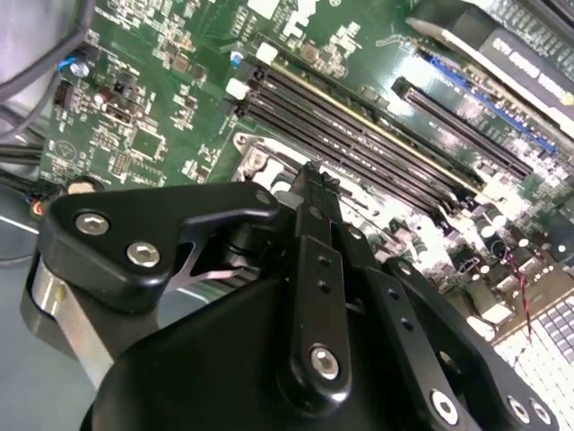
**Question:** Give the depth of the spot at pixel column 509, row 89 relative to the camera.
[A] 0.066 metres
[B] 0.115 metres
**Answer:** [B]

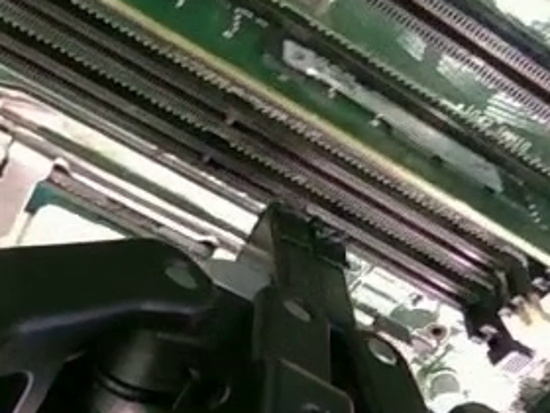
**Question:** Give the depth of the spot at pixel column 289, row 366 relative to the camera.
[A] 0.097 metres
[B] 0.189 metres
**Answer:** [A]

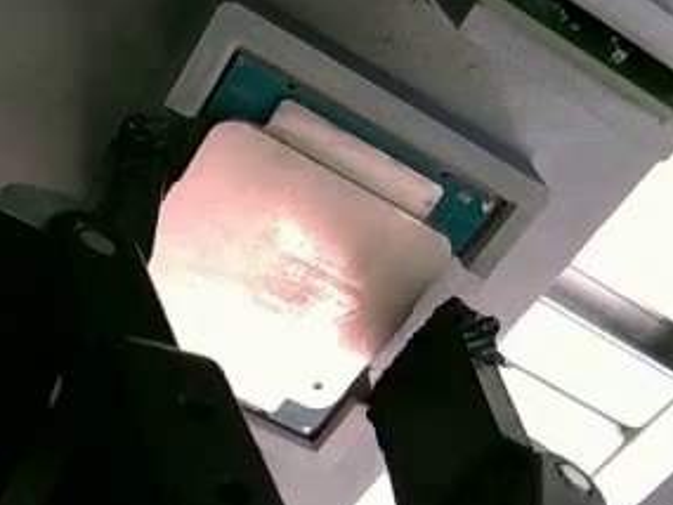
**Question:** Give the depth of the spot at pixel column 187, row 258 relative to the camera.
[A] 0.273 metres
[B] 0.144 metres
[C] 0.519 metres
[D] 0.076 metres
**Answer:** [B]

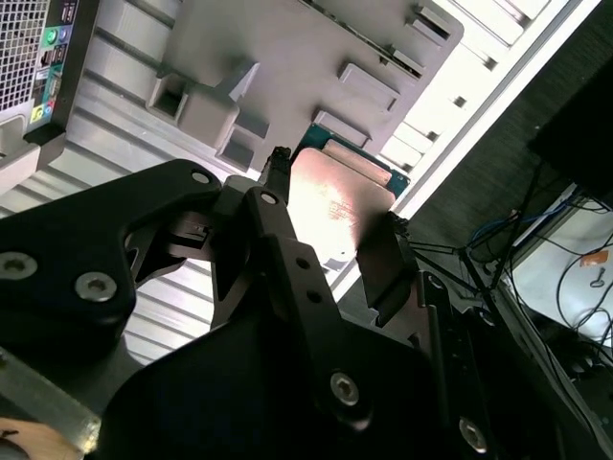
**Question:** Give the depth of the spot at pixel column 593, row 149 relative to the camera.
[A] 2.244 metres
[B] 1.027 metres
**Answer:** [B]

